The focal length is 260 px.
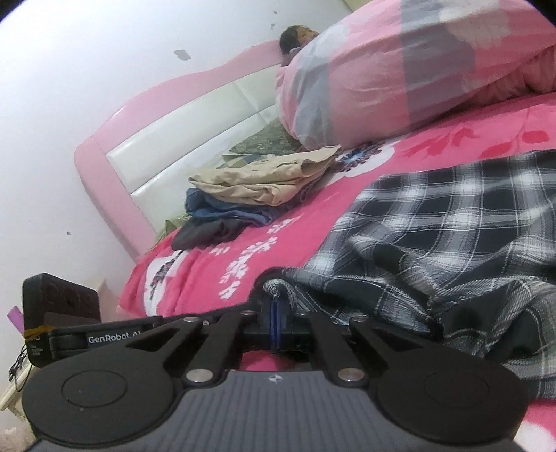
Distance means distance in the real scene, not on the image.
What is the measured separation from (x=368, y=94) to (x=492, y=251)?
0.41 m

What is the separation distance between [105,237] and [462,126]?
44.52 inches

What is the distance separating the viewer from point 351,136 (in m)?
0.52

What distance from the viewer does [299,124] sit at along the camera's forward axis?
0.61m

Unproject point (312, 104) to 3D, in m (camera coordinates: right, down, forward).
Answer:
(0.085, -0.310, 0.542)

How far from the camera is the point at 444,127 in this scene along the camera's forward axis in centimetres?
36.8

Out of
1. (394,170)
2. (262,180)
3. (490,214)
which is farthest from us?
(262,180)

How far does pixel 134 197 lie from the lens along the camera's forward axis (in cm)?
82.8

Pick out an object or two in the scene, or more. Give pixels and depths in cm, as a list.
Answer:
- headboard [195, 139]: 92.5 cm

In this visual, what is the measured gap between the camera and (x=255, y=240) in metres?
0.41

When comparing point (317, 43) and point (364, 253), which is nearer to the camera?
point (364, 253)

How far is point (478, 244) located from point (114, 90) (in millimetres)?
1226

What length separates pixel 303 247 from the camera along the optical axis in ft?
0.98

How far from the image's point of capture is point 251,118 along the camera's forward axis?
3.372 feet

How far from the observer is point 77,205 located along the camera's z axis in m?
0.79

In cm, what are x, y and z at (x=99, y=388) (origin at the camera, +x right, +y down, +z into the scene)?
(-4.1, 3.5, 4.3)

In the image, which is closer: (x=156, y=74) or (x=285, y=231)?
(x=285, y=231)

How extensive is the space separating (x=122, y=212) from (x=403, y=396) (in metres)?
0.97
